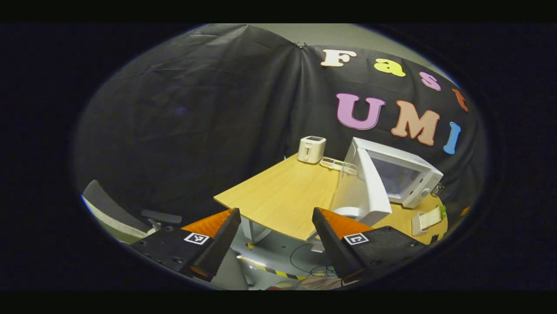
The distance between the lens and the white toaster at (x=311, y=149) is 73 cm.
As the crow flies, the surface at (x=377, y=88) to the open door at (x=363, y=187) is 81 cm.
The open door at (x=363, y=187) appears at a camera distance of 21 cm.
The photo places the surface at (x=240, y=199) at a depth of 40 cm.
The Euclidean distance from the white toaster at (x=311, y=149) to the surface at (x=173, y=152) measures 66 cm.
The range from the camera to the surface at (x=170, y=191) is 47 cm.
